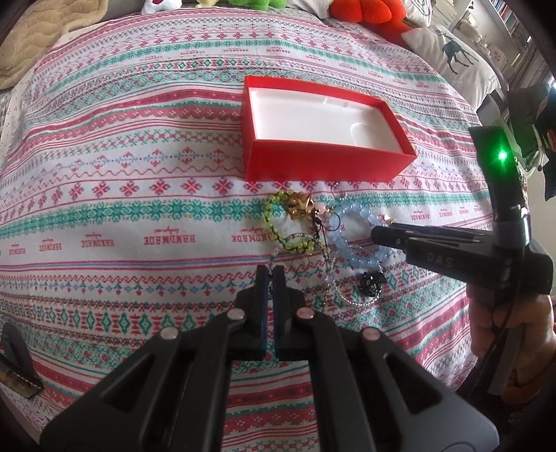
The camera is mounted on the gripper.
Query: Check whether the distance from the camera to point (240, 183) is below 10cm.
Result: No
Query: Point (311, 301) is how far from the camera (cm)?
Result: Roughly 17.0cm
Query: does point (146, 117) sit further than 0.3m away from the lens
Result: No
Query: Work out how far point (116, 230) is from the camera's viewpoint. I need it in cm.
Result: Roughly 14.0cm
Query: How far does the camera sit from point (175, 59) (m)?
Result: Roughly 0.219m
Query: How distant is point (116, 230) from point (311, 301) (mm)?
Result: Roughly 172mm
